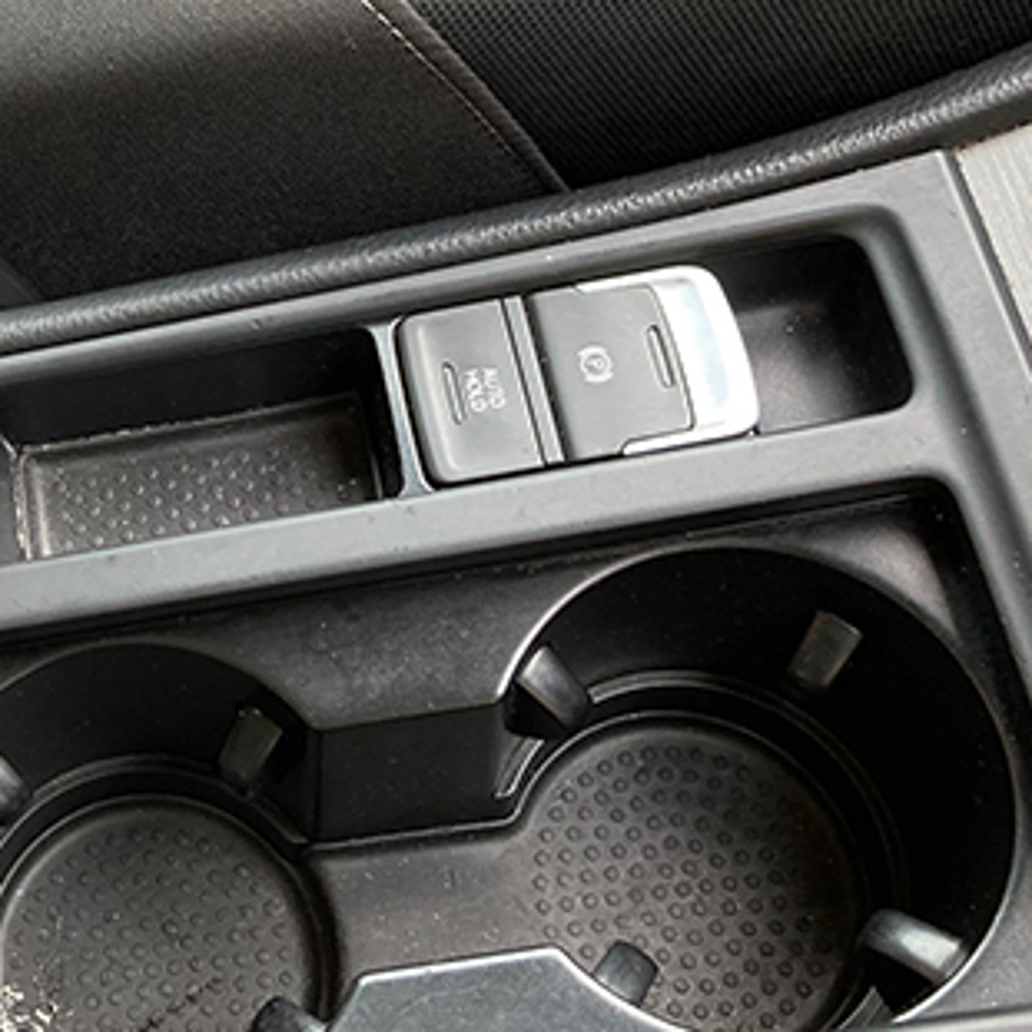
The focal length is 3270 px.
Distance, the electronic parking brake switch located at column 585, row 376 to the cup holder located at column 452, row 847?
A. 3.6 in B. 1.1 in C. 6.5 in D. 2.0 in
A. 3.6 in

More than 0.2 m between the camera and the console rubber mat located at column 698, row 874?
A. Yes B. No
A. Yes

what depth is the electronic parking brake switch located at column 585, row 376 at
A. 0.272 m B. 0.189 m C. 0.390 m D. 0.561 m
D. 0.561 m

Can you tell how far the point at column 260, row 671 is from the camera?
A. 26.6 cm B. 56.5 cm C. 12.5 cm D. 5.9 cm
B. 56.5 cm

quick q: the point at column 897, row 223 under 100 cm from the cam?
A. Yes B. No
A. Yes

